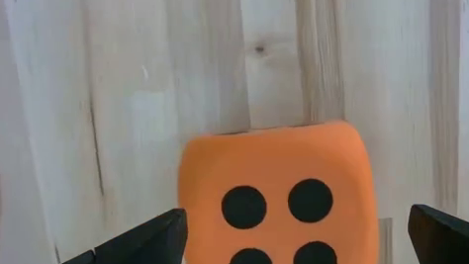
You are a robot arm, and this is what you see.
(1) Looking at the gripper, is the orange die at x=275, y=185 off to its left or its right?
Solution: left
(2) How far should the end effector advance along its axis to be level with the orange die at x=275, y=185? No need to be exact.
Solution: 16 mm
